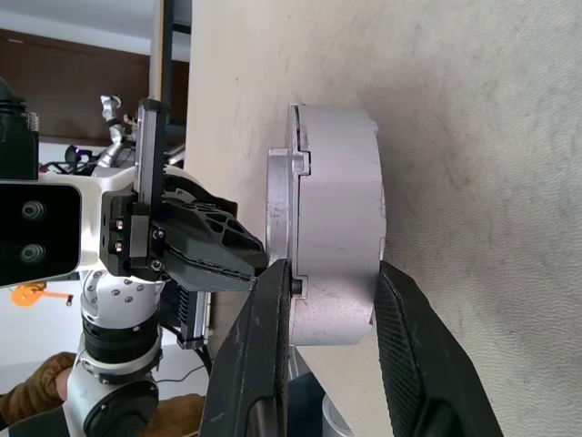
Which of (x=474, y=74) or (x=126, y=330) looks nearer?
(x=474, y=74)

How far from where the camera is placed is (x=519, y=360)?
0.097 metres

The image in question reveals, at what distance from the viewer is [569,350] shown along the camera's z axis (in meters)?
0.086

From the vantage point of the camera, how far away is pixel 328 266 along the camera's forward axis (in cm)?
9.3

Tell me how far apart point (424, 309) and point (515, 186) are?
4.7cm

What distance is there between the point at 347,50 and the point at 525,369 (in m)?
0.151

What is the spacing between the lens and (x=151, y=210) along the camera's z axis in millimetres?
155

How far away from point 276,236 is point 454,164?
0.063m

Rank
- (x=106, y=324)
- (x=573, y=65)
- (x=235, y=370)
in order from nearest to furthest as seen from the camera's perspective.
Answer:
(x=235, y=370) → (x=573, y=65) → (x=106, y=324)

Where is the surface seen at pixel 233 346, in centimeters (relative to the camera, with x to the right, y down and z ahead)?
(-1.0, 2.5, 6.8)

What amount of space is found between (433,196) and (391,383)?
0.069 meters

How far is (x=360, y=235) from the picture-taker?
0.092 metres

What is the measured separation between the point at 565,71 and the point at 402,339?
75 millimetres

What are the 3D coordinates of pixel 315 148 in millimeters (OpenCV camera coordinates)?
(8, -18, 98)

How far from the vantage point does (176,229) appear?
0.147 metres

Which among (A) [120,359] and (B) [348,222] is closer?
(B) [348,222]

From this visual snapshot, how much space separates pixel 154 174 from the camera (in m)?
0.152

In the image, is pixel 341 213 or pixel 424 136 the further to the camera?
pixel 424 136

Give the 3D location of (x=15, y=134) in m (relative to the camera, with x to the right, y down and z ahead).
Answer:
(-0.104, -0.031, 0.136)

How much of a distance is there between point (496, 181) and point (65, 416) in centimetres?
35.0

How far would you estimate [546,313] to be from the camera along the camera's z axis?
91mm

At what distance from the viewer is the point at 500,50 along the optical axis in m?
0.100

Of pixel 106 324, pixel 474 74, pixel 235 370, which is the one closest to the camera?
pixel 235 370
